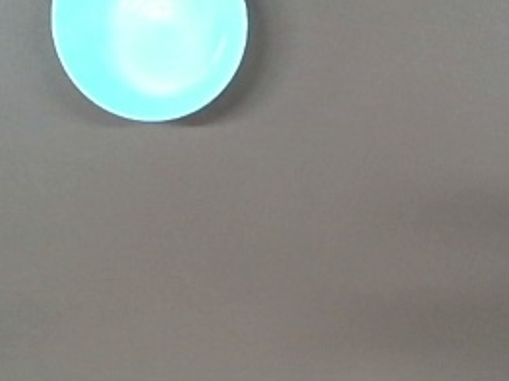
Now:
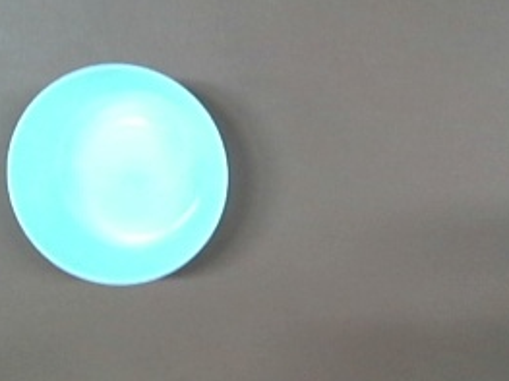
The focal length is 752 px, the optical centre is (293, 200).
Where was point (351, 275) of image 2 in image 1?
[355, 129]
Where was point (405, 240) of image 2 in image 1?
[405, 99]
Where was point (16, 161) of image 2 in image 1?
[59, 11]
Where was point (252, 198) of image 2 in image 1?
[269, 56]
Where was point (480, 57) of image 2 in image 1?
out of view
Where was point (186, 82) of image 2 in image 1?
out of view
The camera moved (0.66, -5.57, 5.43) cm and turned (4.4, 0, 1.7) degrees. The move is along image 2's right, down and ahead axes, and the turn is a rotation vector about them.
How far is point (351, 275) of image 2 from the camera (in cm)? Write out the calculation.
Same point in image 1: (355, 129)
Lens distortion: small
Corrected for the turn = (355, 129) rotated by (-4.4, 0, -1.7) degrees = (353, 185)
Disparity in y = 185 − 275 = -90 px
Pixels from centre = 185 − 200 = -15 px
Depth = (focal length × move down − pixels from centre × move ahead) ÷ disparity = (752 × (-5.57) − (-15) × 5.43) ÷ (-90) = (-4188.64 − (-81.45)) ÷ (-90) = -4107.19 ÷ (-90) = 45.6 cm
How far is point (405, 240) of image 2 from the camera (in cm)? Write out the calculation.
Same point in image 1: (405, 99)
Lens distortion: small
Corrected for the turn = (405, 99) rotated by (-4.4, 0, -1.7) degrees = (402, 154)
Disparity in y = 154 − 240 = -86 px
Pixels from centre = 154 − 200 = -46 px
Depth = (focal length × move down − pixels from centre × move ahead) ÷ disparity = (752 × (-5.57) − (-46) × 5.43) ÷ (-86) = (-4188.64 − (-249.78)) ÷ (-86) = -3938.86 ÷ (-86) = 45.8 cm
